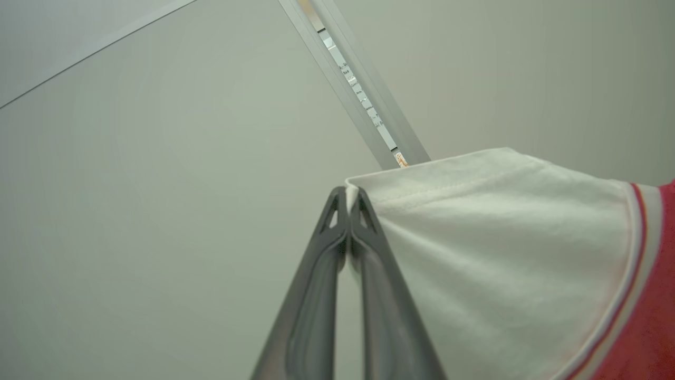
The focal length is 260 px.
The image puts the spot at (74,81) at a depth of 45.7 cm.
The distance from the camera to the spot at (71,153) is 44.3 cm.
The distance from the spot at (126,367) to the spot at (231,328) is 19.0 cm.
